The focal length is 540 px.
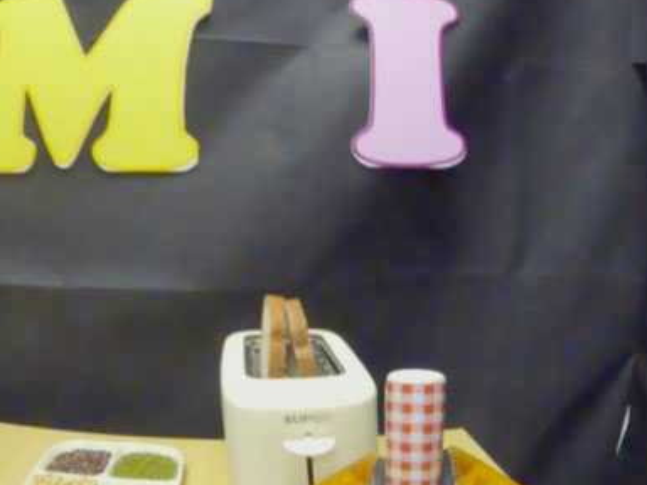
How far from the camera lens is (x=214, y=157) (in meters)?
0.716

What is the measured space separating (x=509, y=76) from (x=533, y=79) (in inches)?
1.63

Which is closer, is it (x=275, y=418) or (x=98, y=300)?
(x=275, y=418)

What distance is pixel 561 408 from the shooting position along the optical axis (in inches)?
31.78

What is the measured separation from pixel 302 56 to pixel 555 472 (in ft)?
2.903

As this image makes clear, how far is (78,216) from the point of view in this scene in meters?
0.691

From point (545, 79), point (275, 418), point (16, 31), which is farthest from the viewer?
point (545, 79)

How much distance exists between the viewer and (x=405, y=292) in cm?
76.3

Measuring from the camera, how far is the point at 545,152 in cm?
77.9

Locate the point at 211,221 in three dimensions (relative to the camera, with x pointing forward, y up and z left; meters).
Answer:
(0.718, 0.032, 0.151)

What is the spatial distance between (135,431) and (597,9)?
107.5 cm

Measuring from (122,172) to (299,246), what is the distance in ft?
0.890

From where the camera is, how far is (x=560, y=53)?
77.8 centimetres

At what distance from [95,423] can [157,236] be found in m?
0.326

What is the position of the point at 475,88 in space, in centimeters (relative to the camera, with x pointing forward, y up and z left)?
(75.9, 26.6, -22.1)

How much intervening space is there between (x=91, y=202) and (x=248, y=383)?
42.6 cm

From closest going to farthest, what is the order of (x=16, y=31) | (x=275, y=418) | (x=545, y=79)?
1. (x=275, y=418)
2. (x=16, y=31)
3. (x=545, y=79)

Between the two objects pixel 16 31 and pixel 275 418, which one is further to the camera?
pixel 16 31

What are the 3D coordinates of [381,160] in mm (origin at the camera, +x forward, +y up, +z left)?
(742, 130, -78)

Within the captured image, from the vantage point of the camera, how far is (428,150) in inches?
29.55

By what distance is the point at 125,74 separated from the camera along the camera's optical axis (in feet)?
2.270

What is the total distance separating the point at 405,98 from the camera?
2.436 feet
